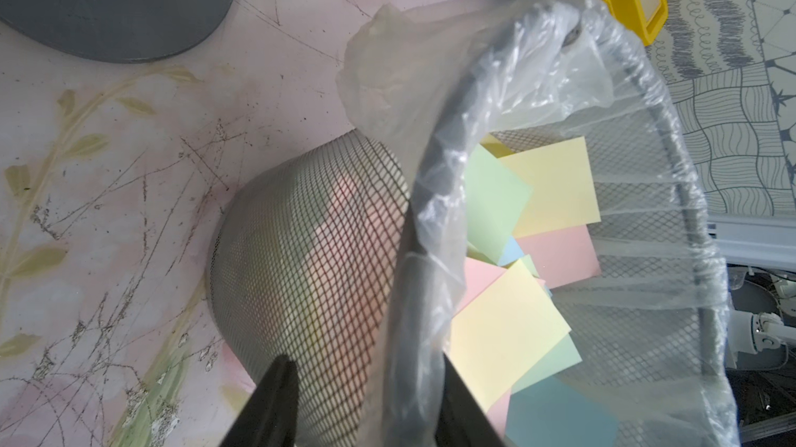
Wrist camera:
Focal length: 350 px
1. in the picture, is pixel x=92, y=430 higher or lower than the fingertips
Lower
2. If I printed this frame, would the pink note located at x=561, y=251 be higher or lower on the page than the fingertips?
Higher
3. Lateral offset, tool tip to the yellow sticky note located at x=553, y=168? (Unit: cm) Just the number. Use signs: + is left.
-11.5
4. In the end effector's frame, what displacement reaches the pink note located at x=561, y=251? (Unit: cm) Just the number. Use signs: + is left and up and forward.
-12.7, -5.5, 11.8
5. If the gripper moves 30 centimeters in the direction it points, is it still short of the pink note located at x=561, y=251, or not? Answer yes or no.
No
